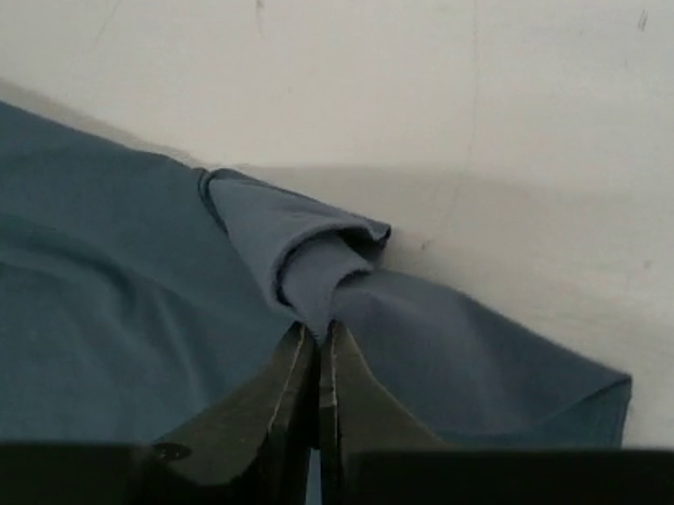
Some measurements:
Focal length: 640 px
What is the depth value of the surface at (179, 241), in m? It's about 0.333m away.
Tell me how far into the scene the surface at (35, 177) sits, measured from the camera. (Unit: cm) Estimated at 37.0cm.
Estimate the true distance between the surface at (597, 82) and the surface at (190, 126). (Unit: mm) It's about 210mm.
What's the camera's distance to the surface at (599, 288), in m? Roughly 0.255m.
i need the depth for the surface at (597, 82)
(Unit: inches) It's 10.6in away.
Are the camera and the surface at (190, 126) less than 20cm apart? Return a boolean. False
